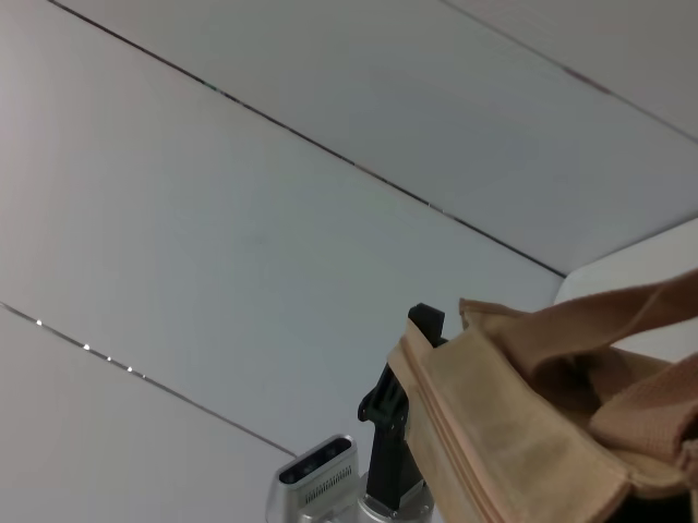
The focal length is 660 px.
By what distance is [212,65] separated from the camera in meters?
0.98

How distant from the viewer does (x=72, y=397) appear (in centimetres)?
87.9

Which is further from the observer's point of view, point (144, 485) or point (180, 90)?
point (180, 90)

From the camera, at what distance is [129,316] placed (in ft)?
2.99

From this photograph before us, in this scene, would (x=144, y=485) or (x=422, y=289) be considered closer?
(x=144, y=485)

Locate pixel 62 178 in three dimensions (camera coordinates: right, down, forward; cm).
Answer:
(-41.5, -12.0, 94.2)

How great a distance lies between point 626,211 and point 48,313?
2.484 ft

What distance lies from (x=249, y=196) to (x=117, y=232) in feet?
0.63

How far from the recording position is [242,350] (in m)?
0.92

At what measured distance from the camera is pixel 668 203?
74.6 centimetres

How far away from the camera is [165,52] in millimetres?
1004

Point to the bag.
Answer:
(524, 436)

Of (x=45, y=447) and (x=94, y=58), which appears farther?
(x=94, y=58)

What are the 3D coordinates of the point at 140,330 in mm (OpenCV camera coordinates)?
(-297, 93, 911)

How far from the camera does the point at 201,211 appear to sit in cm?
95.8

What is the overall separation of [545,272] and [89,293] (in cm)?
66.2

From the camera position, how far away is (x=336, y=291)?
96.0cm

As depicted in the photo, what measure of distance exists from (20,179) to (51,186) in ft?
0.14
